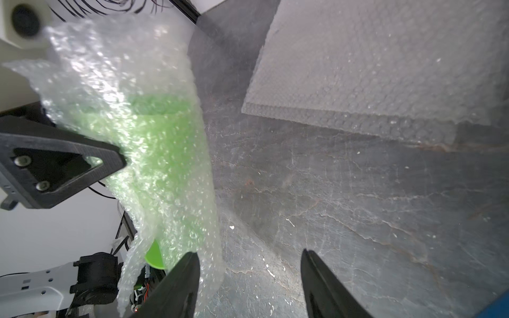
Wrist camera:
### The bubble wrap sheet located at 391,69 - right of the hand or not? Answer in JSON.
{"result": true}

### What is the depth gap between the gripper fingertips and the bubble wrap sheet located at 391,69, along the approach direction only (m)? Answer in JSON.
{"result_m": 0.168}

